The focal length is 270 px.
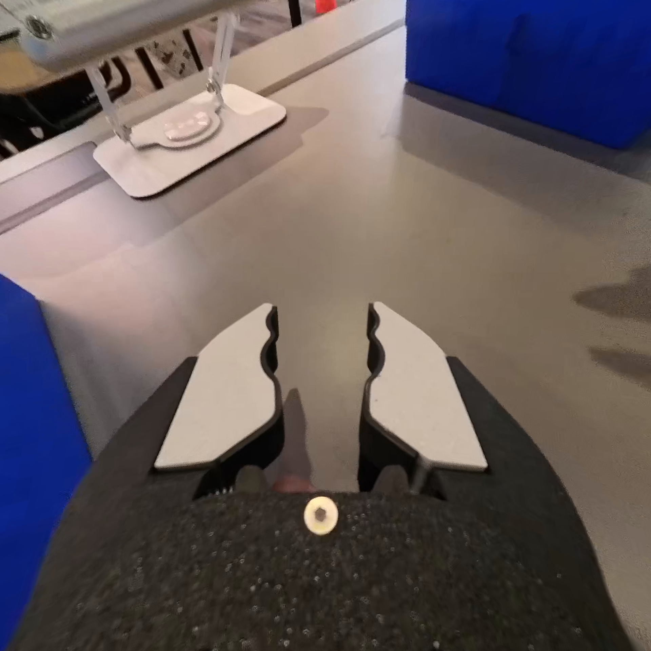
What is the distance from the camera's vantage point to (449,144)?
0.29 m

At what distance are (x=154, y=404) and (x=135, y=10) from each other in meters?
0.29

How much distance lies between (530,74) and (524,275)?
0.724ft

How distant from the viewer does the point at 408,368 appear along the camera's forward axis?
0.286 feet

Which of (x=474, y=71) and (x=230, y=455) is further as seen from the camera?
(x=474, y=71)

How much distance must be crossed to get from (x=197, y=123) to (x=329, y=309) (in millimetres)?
331

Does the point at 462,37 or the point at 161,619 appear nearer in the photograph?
the point at 161,619

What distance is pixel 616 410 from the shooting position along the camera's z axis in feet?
0.51

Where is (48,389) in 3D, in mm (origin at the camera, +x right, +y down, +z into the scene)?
(-182, 42, 179)

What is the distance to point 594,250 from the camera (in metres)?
0.21

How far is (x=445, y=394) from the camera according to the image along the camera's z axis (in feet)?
0.26

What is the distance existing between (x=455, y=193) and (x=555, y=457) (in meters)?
0.22

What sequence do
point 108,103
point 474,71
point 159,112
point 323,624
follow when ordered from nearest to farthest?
point 323,624 < point 108,103 < point 474,71 < point 159,112

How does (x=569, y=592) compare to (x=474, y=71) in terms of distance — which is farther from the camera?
(x=474, y=71)

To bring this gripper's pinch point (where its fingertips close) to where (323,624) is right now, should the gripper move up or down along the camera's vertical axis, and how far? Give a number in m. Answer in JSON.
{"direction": "down", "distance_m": 0.051}

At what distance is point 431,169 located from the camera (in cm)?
27.3

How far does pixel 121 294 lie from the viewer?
0.24m

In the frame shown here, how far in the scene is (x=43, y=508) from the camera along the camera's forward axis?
4.81 inches

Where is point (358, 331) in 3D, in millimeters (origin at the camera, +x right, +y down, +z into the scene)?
(24, 4, 197)

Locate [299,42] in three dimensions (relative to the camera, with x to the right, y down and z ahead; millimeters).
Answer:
(-46, -494, 477)

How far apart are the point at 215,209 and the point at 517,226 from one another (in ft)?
0.92

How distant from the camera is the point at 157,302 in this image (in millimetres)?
231

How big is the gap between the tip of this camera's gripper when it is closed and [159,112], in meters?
0.47

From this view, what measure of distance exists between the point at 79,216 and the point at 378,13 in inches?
24.27

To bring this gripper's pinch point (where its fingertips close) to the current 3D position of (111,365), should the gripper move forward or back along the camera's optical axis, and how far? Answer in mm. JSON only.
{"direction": "forward", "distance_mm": 63}

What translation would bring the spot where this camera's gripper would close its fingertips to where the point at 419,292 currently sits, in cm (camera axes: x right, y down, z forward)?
(7.2, -1.6, 6.4)

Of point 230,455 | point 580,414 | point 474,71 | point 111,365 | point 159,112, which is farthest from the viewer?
point 159,112
